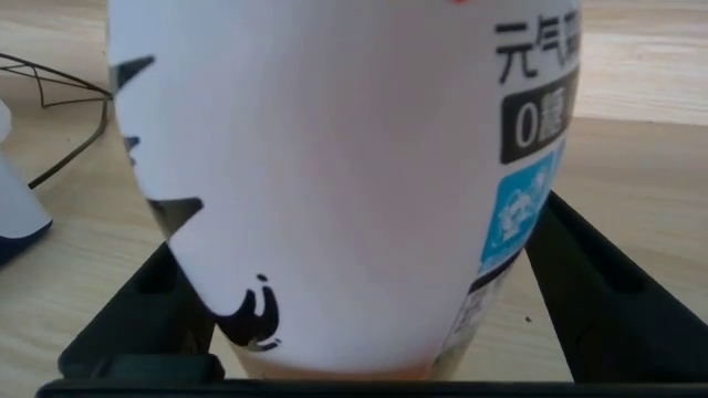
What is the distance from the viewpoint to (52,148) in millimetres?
390

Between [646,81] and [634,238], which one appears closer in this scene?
[634,238]

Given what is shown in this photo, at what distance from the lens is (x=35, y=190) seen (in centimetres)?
32.1

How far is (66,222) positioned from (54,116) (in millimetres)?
278

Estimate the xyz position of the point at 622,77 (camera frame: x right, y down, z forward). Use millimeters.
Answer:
(256, -115, 349)

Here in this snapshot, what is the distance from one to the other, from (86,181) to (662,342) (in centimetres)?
39.6

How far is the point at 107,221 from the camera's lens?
0.274 metres

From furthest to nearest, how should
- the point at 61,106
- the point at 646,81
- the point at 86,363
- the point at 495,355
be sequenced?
the point at 61,106
the point at 646,81
the point at 495,355
the point at 86,363

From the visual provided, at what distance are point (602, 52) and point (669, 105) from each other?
0.287ft

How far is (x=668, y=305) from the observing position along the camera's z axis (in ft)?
0.238

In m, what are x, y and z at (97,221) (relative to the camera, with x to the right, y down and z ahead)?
(-0.193, 0.018, 0.275)

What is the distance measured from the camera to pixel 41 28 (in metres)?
0.503

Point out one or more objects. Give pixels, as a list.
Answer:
- white label (332, 166)

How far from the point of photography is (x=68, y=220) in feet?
0.913

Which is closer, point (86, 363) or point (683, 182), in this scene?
point (86, 363)

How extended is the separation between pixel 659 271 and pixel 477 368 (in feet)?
0.469

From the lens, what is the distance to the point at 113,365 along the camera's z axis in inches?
2.42

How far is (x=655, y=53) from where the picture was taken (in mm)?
331
